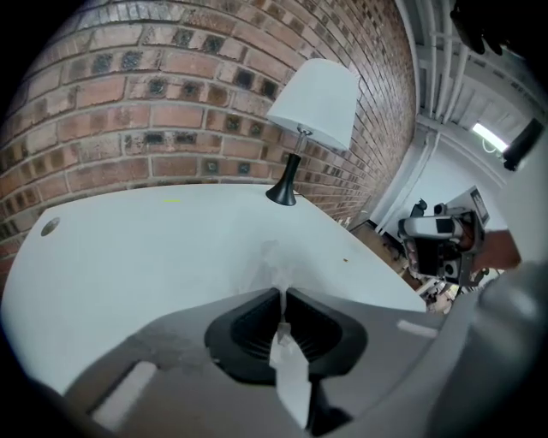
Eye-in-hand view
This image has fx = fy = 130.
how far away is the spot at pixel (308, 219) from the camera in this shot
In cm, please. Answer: 33.4 centimetres.
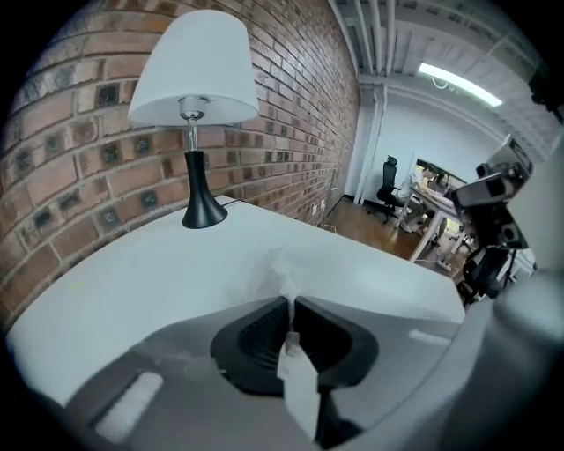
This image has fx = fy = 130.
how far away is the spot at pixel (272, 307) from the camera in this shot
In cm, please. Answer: 8.6 centimetres.
